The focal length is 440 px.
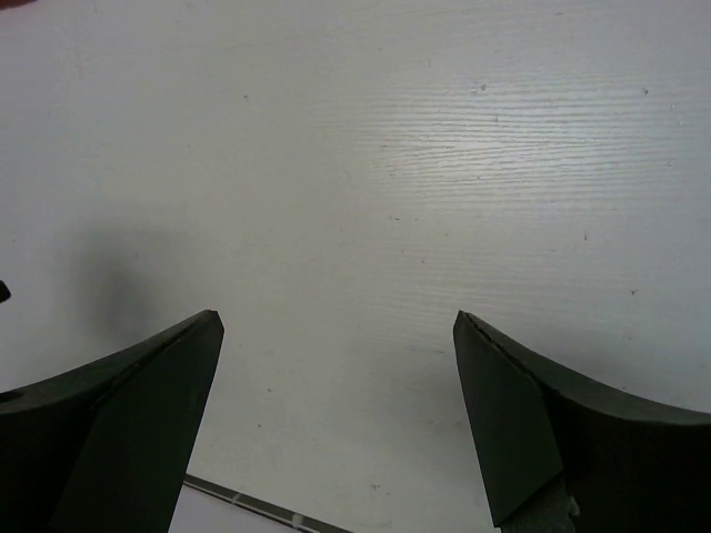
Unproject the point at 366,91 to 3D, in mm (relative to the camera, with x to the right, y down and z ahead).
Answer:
(7, -129, 309)

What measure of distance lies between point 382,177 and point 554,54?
0.423 feet

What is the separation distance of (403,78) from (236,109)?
144 mm

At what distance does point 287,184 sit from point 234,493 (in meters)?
0.278

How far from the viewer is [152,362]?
3.89 inches

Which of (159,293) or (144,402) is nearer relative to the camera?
(144,402)

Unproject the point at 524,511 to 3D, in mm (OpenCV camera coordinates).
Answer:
(35, 50, 90)

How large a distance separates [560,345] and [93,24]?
498 millimetres

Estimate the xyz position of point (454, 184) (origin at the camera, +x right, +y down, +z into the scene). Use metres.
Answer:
(0.066, -0.059, 0.289)

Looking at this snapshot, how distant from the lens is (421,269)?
0.993 ft

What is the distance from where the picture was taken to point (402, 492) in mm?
322

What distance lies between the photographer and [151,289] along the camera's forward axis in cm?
41.2

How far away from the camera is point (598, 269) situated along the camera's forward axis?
0.847 feet

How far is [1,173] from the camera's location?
496 mm

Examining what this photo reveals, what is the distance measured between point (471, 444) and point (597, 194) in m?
0.181

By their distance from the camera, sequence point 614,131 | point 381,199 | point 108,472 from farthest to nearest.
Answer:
point 381,199, point 614,131, point 108,472

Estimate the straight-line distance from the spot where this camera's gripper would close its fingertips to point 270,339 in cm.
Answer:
22.3

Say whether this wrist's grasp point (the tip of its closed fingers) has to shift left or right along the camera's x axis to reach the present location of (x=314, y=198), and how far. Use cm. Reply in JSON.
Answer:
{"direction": "left", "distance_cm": 2.5}

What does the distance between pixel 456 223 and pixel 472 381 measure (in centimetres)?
17.7

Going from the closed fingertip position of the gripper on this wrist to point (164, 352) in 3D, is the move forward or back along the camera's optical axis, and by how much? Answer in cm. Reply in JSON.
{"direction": "back", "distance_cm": 4.4}

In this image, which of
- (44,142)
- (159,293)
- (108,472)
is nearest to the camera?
(108,472)

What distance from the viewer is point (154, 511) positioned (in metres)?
0.101

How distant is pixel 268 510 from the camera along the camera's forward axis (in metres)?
0.374

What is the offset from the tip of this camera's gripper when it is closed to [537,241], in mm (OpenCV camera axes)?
(120, -36, 122)

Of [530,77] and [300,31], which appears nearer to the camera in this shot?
[530,77]

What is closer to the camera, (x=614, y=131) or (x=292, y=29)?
(x=614, y=131)

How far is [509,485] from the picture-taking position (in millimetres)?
99
